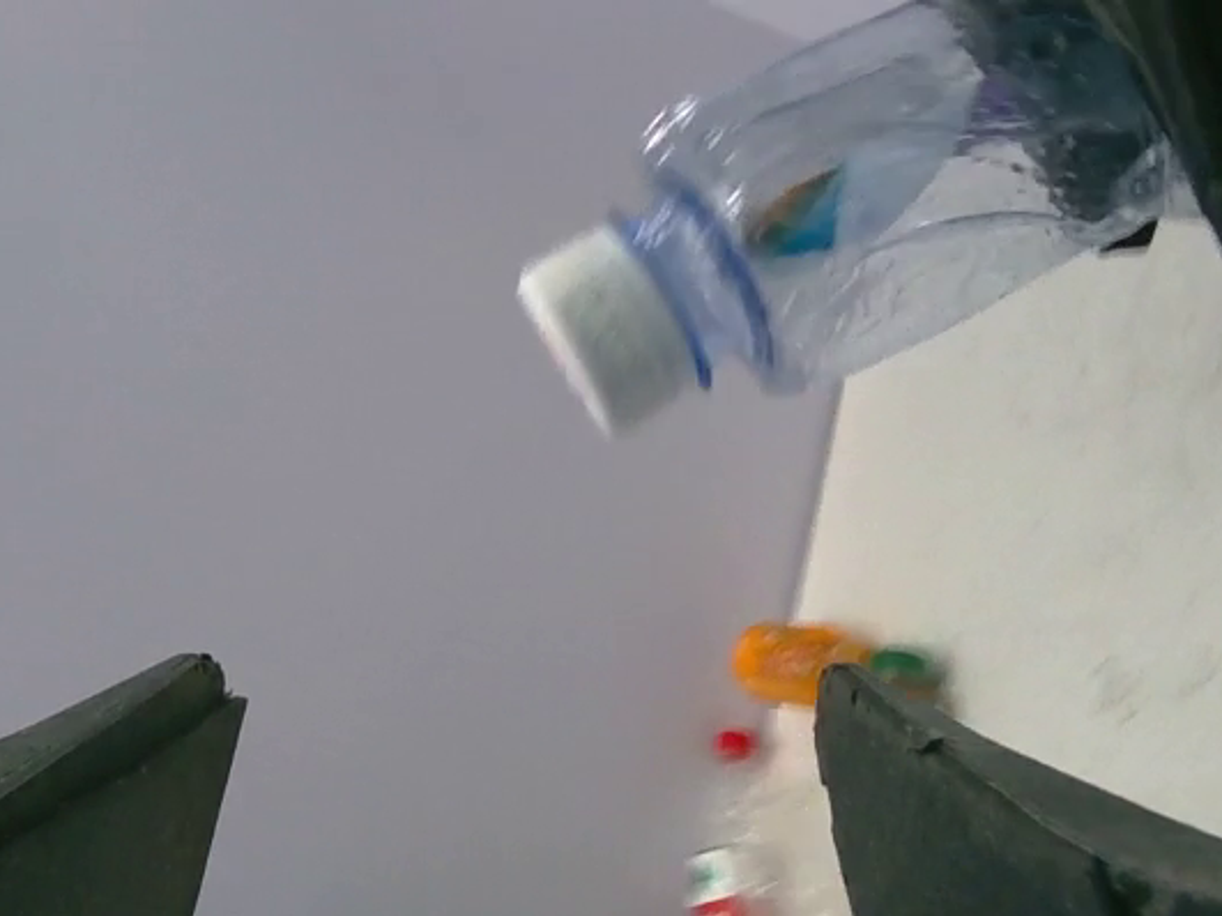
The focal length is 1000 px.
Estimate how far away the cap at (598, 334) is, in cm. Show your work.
Real size ~ 1.9 cm
Edges: (558, 360), (663, 295)
Size in pixels = sqrt((663 - 558)**2 + (360 - 295)**2) = 123 px
Depth = focal length * real size / size in pixels = 1000 * 1.9 / 123 = 15.4 cm
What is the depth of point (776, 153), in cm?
14.2
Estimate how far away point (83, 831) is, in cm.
10.4
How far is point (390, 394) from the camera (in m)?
0.767
